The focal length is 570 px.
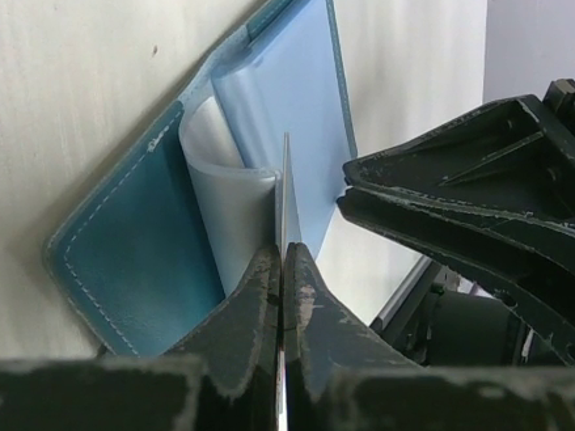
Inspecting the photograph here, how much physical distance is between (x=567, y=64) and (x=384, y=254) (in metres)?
0.380

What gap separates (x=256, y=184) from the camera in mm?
143

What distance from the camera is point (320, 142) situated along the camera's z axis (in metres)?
0.224

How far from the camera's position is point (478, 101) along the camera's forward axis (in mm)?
541

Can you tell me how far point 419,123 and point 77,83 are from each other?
0.288 m

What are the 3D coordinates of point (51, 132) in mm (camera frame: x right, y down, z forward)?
(-53, -19, 127)

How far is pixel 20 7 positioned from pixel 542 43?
0.593 meters

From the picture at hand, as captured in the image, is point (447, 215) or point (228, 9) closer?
point (228, 9)

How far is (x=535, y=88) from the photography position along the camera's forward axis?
610mm

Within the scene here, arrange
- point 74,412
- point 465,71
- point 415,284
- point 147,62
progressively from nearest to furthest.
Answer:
1. point 74,412
2. point 147,62
3. point 415,284
4. point 465,71

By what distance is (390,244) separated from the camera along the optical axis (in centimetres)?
35.9

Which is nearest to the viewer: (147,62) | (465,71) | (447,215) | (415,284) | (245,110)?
(147,62)

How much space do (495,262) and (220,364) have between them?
7.04 inches

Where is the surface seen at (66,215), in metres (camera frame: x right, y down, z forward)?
(-0.053, 0.000, 0.135)

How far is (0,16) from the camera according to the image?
0.113 meters

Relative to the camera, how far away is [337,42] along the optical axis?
229 millimetres

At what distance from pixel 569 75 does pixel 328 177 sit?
1.543ft

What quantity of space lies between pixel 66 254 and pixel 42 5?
0.056 m

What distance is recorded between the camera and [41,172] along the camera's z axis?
0.415 ft

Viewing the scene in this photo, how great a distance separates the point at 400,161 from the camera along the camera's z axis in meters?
0.234

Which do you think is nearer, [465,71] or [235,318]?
[235,318]

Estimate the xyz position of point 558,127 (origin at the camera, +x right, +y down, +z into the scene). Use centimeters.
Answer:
(11.1, -3.6, 22.8)

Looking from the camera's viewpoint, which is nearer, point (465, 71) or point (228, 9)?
point (228, 9)
